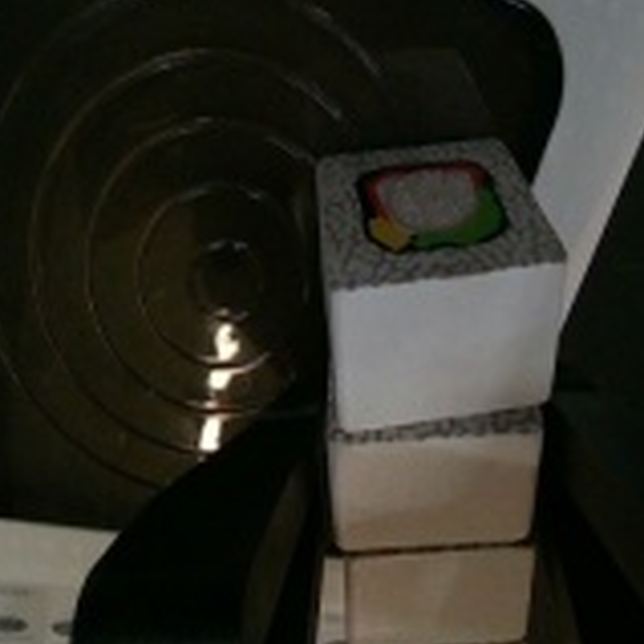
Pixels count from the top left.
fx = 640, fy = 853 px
From where this photo was taken, how far away is pixel (629, 467) in centimetres? Return JSON.

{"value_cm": 8.6}

I'd like the distance from the camera to pixel (496, 330). In centimetres, please. Return JSON.

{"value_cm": 9.8}

How far are pixel (613, 427) and pixel (261, 552) from each other in centimetres? Return JSON.

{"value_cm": 5.7}

What is the depth value of pixel (613, 427) in centimetres? Return JSON.

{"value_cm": 9.6}

Along the viewing direction, how far away is pixel (261, 552) in centimetres? Return JSON.

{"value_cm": 7.9}

Between pixel (629, 467) and pixel (637, 423), how far is it in centimetres? Return JSON.

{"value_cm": 1.2}

I want to know how far pixel (637, 423) is from the camera. In centimetres, please. Return JSON.

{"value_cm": 9.6}

